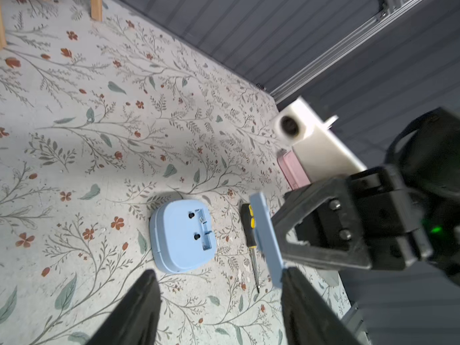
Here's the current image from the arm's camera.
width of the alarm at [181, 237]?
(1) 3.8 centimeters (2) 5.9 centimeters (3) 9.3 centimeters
3
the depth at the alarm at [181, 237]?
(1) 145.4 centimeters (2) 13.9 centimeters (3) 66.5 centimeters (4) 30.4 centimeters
4
